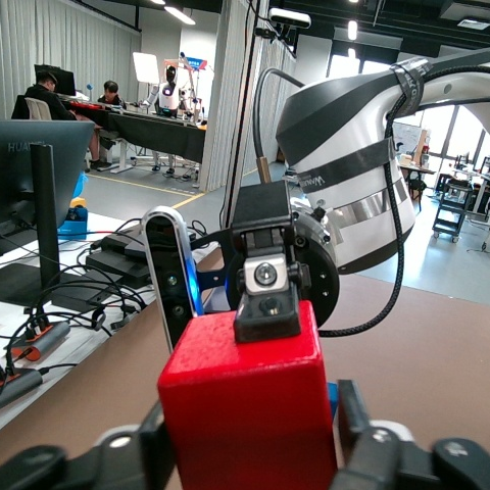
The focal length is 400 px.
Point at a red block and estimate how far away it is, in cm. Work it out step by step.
Pixel: (247, 405)
Edges: (165, 417), (327, 393)
Apparent size = sqrt((327 - 165)**2 + (417 - 393)**2) = 164 px
Physical size ~ 5.3 cm
Depth = focal length * physical size / apparent size = 400 * 5.3 / 164 = 12.9 cm
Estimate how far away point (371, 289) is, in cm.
134.2
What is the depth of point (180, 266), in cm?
23.1
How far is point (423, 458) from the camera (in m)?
0.109
